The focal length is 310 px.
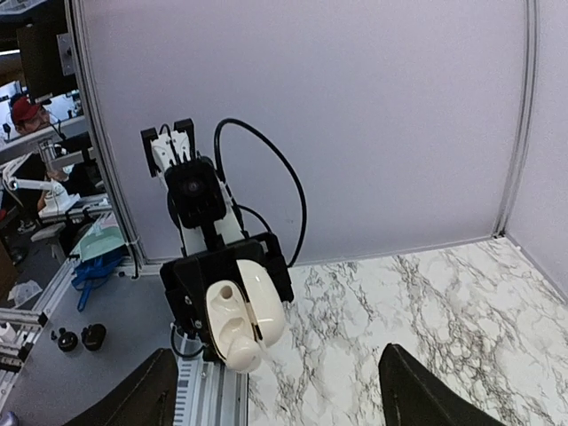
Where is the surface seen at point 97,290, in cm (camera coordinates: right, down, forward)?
(-44.7, 19.8, 65.6)

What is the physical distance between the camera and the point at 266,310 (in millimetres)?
138

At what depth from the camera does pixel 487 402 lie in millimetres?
336

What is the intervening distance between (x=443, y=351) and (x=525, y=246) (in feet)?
1.506

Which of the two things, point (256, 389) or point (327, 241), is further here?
point (327, 241)

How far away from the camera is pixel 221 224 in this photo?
25.2 cm

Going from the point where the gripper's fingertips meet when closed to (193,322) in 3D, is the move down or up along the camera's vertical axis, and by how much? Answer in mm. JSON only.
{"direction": "down", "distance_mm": 35}

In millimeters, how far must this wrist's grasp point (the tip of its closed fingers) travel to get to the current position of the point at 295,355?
438

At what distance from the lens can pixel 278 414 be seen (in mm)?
388

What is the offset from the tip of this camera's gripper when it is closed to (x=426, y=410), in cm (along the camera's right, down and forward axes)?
(3.7, -0.2, -3.4)

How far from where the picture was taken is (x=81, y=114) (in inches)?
25.58

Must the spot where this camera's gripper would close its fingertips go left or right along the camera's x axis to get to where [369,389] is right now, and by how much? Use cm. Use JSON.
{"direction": "right", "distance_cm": 14.5}

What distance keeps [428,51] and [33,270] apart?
2966 millimetres

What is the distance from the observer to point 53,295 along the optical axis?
635 millimetres

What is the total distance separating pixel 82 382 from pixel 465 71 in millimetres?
1014

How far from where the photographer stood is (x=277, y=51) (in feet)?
1.744

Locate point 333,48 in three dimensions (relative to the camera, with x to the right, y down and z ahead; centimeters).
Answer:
(11.0, -31.6, 53.2)

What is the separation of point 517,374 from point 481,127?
554mm

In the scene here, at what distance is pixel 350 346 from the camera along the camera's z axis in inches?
19.20

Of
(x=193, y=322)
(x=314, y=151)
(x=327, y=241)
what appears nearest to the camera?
(x=193, y=322)

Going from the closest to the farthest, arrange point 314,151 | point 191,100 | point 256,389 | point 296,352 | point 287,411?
point 287,411
point 256,389
point 296,352
point 191,100
point 314,151

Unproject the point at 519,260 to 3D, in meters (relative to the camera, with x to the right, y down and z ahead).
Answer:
(0.618, 0.125, 0.602)

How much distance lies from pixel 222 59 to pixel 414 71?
0.393m

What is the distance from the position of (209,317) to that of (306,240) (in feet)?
1.930

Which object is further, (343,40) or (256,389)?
(343,40)

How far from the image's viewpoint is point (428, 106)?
0.591 metres

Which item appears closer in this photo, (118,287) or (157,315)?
(157,315)
